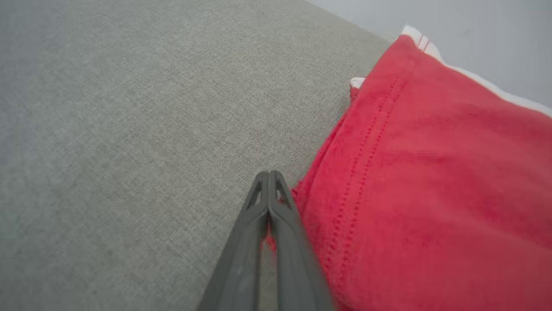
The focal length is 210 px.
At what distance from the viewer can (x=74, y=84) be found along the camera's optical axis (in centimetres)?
14.3

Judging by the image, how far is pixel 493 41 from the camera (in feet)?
0.975

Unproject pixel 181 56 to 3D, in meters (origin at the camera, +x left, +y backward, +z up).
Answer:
(0.073, -0.161, 0.088)

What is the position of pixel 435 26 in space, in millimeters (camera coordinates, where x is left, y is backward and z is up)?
(-255, -328, 233)

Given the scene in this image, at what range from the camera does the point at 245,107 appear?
0.142 meters

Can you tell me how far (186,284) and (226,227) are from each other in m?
0.030

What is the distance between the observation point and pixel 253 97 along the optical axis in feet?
0.480

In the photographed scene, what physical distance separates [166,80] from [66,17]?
14.3 centimetres

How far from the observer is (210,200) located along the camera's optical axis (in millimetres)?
112

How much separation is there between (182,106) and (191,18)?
109 mm

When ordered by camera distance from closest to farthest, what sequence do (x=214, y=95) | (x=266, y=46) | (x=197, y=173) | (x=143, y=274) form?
(x=143, y=274) → (x=197, y=173) → (x=214, y=95) → (x=266, y=46)

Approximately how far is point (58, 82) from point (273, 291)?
200mm

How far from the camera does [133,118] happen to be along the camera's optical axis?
132 mm

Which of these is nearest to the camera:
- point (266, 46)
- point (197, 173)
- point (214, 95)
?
point (197, 173)

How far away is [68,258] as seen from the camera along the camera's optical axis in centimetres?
9.7

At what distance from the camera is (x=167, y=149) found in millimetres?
123

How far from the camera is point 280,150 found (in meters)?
0.128

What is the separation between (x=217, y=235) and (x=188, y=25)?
184mm

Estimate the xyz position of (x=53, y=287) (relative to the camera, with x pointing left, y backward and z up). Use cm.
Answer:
(10.5, -9.3, -5.5)

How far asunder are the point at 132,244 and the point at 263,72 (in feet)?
0.453

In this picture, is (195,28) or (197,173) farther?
(195,28)

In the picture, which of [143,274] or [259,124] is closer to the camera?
[143,274]
